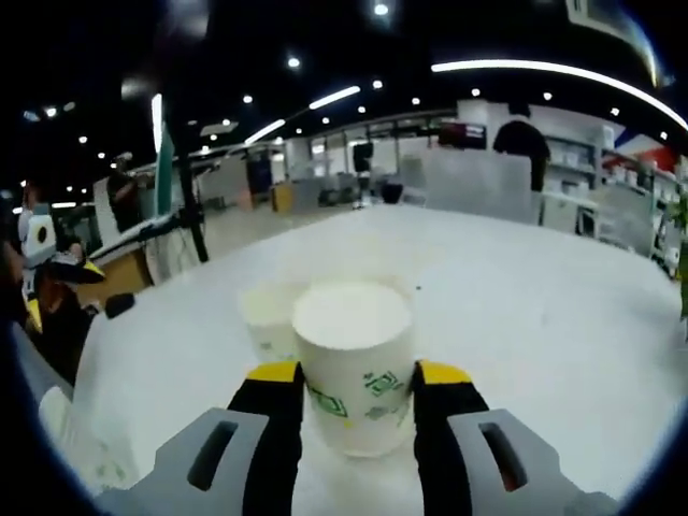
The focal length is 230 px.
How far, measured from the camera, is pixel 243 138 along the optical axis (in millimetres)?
4884

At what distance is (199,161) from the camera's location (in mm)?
4764

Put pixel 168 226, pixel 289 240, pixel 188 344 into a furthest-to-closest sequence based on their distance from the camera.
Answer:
pixel 289 240 > pixel 168 226 > pixel 188 344

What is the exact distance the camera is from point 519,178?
2.103ft

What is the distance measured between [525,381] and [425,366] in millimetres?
160

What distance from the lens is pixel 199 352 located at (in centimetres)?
22.6

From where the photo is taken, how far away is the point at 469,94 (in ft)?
11.14

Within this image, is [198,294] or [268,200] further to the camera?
[268,200]

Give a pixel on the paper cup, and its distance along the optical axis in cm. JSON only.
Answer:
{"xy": [355, 376], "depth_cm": 7.6}

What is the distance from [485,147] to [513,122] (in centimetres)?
87.0

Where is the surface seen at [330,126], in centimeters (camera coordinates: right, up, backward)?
(-63.6, 348.9, -512.3)

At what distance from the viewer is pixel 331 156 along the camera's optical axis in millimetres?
5425

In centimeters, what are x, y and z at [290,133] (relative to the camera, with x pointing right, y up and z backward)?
(-167.1, 331.0, -508.0)

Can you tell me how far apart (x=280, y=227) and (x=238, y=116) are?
9.418 feet

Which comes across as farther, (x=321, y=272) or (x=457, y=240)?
(x=457, y=240)

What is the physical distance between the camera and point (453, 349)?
216 mm

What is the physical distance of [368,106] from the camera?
4.93 metres

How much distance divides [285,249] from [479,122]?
502.7 cm
